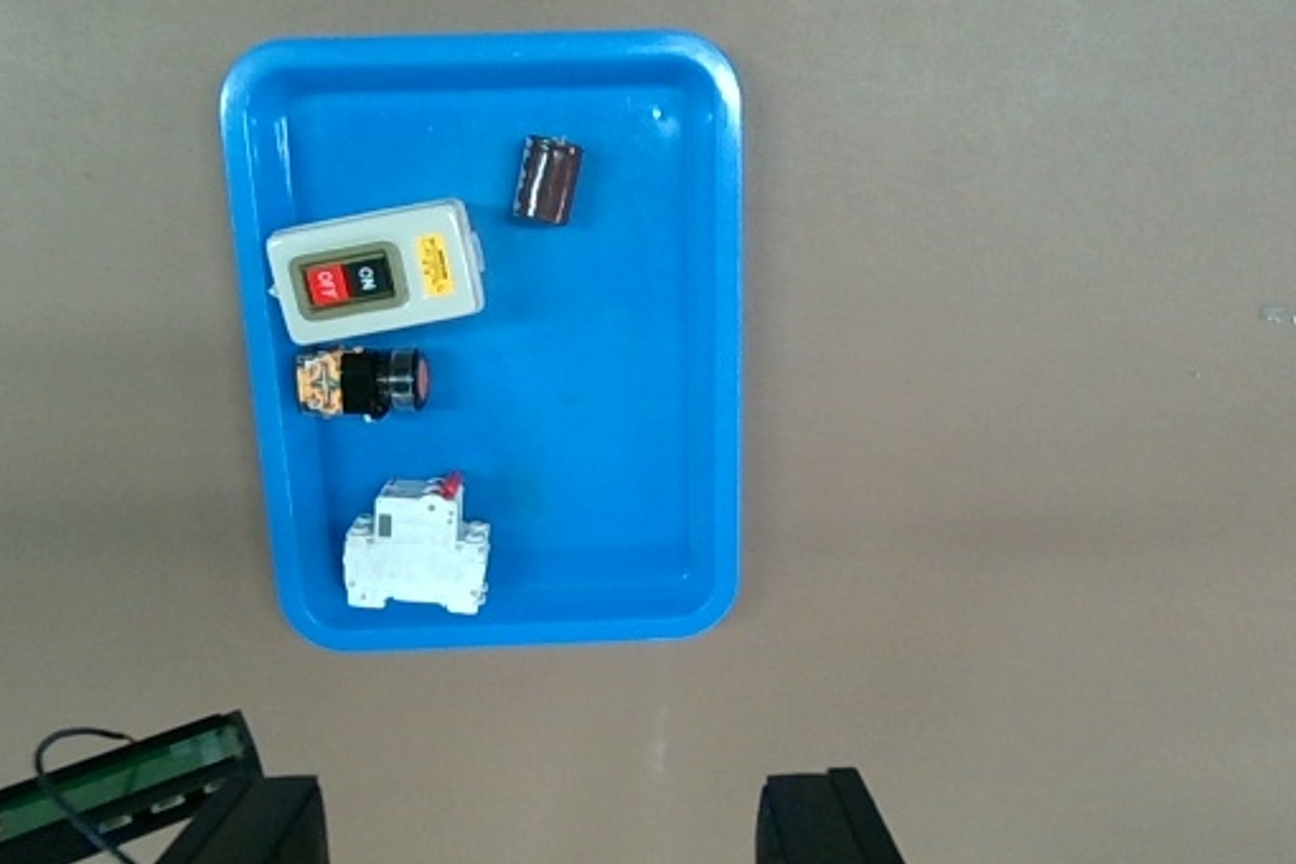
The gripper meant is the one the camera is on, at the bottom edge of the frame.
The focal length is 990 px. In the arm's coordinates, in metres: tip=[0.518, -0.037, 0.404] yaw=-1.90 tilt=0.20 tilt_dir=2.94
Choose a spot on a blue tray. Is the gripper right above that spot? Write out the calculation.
Blue tray: at (583, 405)
Going straight down, the gripper lands at: (567, 356)
Gap right in the image ~ 0.009 m
Gap up in the image ~ -0.029 m
Image right, in the arm's axes = (cos(yaw), sin(yaw)) = (cos(-1.90), sin(-1.90)) = (-0.323, -0.946)
Image up, in the arm's axes = (-sin(yaw), cos(yaw)) = (0.946, -0.323)
Move = gap right * image right + gap up * image up = 0.009 * (-0.323, -0.946) + (-0.029) * (0.946, -0.323) = (-0.030, 0.001) m
Target = tip + move = (0.518, -0.037) + (-0.030, 0.001) = (0.488, -0.036) m
Distance to move = sqrt((-0.030)**2 + 0.001**2) = 0.030 m
Lined up (within 0.02 m)? 0.030 >= 0.02, so no
